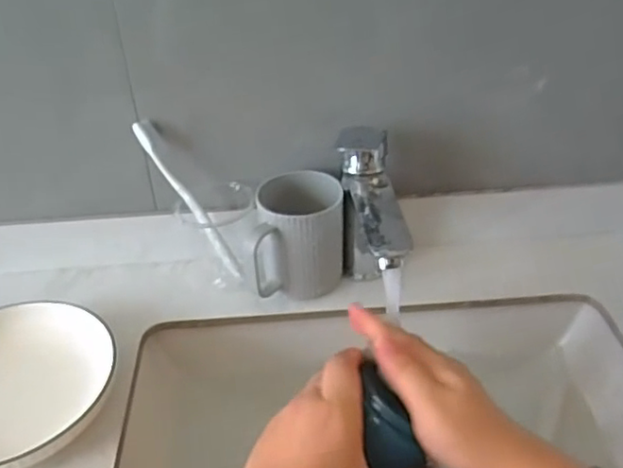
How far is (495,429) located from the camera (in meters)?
0.391

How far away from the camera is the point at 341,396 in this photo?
414mm

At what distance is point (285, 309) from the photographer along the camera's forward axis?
60.2 centimetres

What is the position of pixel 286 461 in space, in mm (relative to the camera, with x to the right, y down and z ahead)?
(-16, 147, 397)

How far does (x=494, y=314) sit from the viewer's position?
24.27 inches

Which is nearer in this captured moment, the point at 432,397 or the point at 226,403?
the point at 432,397

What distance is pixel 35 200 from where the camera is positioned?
2.253 ft

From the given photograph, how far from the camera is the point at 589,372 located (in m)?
0.586

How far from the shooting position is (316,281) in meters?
0.598

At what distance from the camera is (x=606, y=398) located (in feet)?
1.845

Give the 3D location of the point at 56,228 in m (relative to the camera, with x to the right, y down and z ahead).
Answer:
(-0.271, -0.006, 0.648)

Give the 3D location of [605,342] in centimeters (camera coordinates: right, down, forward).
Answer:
(27.4, 10.1, 57.7)

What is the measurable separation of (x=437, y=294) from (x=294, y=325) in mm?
156

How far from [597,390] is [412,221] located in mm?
239

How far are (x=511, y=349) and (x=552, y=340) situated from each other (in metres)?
0.045

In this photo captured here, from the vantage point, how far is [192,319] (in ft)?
1.956

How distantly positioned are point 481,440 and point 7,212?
561 millimetres

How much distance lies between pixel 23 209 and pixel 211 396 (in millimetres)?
302

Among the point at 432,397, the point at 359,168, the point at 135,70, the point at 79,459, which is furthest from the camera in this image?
the point at 135,70

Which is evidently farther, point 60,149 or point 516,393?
point 60,149

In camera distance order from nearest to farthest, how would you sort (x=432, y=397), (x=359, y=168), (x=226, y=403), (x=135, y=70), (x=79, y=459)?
(x=432, y=397)
(x=79, y=459)
(x=359, y=168)
(x=226, y=403)
(x=135, y=70)

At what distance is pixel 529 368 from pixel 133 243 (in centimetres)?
42.5

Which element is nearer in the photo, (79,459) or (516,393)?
(79,459)
